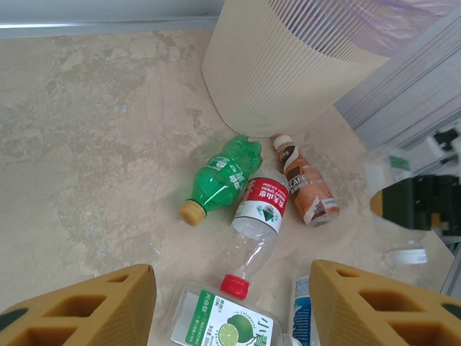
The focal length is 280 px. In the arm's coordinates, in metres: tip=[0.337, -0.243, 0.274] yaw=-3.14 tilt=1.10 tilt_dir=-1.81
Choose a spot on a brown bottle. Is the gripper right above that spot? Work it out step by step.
Brown bottle: pixel (308, 191)
Going straight down, the gripper lands at: (123, 329)
Offset right in the image ≈ 0.223 m
Offset up in the image ≈ 0.189 m
Image right, in the arm's axes = (cos(yaw), sin(yaw)) = (cos(-3.14), sin(-3.14)) = (-1.000, -0.002)
Image up, in the arm's axes = (-sin(yaw), cos(yaw)) = (0.002, -1.000)
Move = offset right × image right + offset up × image up = 0.223 × (-1.000, -0.002) + 0.189 × (0.002, -1.000) = (-0.223, -0.189) m
Goal = tip + move = (0.337, -0.243) + (-0.223, -0.189) = (0.114, -0.432) m
Distance to move = √((-0.223)² + (-0.189)²) = 0.292 m
Lined up (within 0.02 m)? 0.292 ≥ 0.02, so no
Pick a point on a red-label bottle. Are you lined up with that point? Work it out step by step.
Red-label bottle: pixel (261, 205)
Going straight down, the gripper lands at: (123, 329)
Offset right in the image ≈ 0.133 m
Offset up in the image ≈ 0.142 m
Image right, in the arm's axes = (cos(yaw), sin(yaw)) = (cos(-3.14), sin(-3.14)) = (-1.000, -0.002)
Image up, in the arm's axes = (-sin(yaw), cos(yaw)) = (0.002, -1.000)
Move = offset right × image right + offset up × image up = 0.133 × (-1.000, -0.002) + 0.142 × (0.002, -1.000) = (-0.133, -0.142) m
Goal = tip + move = (0.337, -0.243) + (-0.133, -0.142) = (0.204, -0.385) m
Distance to move = √((-0.133)² + (-0.142)²) = 0.195 m
Lined up (within 0.02 m)? 0.195 ≥ 0.02, so no
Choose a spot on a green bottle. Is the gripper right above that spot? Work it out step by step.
Green bottle: pixel (220, 176)
Going straight down, the gripper lands at: (123, 329)
Offset right in the image ≈ 0.076 m
Offset up in the image ≈ 0.172 m
Image right, in the arm's axes = (cos(yaw), sin(yaw)) = (cos(-3.14), sin(-3.14)) = (-1.000, -0.002)
Image up, in the arm's axes = (-sin(yaw), cos(yaw)) = (0.002, -1.000)
Move = offset right × image right + offset up × image up = 0.076 × (-1.000, -0.002) + 0.172 × (0.002, -1.000) = (-0.076, -0.172) m
Goal = tip + move = (0.337, -0.243) + (-0.076, -0.172) = (0.261, -0.415) m
Distance to move = √((-0.076)² + (-0.172)²) = 0.188 m
Lined up (within 0.02 m)? 0.188 ≥ 0.02, so no
